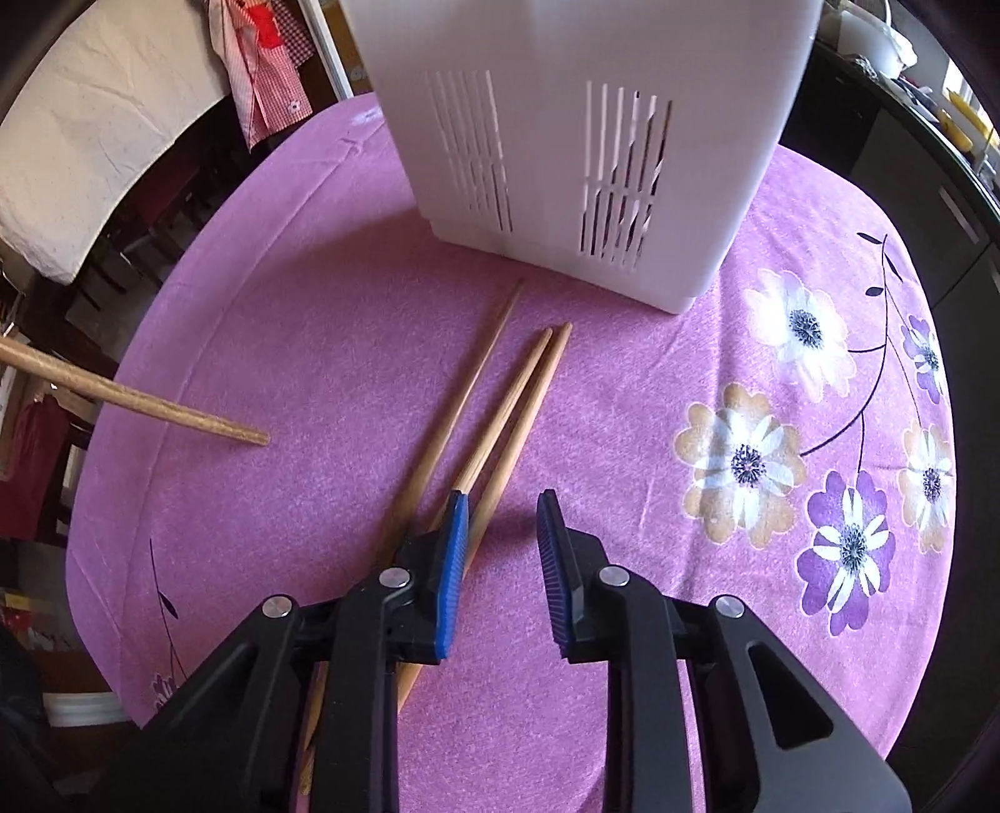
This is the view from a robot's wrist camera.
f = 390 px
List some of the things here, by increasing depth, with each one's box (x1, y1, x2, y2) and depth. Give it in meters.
wooden chopstick: [376, 280, 524, 568]; 0.134 m
wooden chopstick: [428, 328, 553, 531]; 0.135 m

